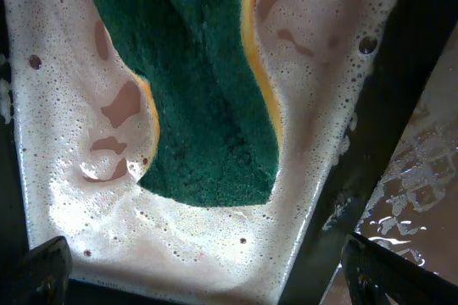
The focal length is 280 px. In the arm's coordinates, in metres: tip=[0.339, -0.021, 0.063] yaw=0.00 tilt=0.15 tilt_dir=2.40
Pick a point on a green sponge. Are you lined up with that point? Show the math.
Green sponge: at (208, 101)
Going straight down, the gripper lands at: (215, 198)
Error right in the picture ≈ -0.004 m
Error up in the picture ≈ 0.045 m
Picture right, in the arm's axes = (cos(yaw), sin(yaw)) = (cos(0.00), sin(0.00)) = (1.000, 0.000)
Picture up, in the arm's axes = (-sin(yaw), cos(yaw)) = (0.000, 1.000)
Move = error right × picture right + error up × picture up = -0.004 × (1.000, 0.000) + 0.045 × (0.000, 1.000) = (-0.004, 0.045) m
Target = tip + move = (0.339, -0.021) + (-0.004, 0.045) = (0.335, 0.024) m
Distance to move = √((-0.004)² + 0.045²) = 0.045 m
Lined up (within 0.02 m)? 0.045 ≥ 0.02, so no
